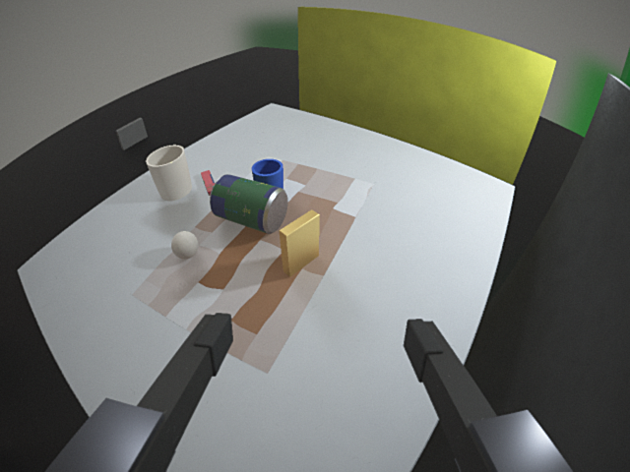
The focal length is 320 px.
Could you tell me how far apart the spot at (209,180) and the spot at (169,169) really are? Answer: 9 centimeters
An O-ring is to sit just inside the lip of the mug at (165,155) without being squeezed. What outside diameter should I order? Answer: 7 centimeters
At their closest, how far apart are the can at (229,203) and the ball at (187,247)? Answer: 5 centimeters
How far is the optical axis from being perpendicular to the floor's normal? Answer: 45°
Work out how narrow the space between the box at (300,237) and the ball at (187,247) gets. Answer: 14 centimeters
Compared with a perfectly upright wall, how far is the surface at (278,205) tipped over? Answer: 0°
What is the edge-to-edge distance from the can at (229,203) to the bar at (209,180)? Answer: 5 centimeters
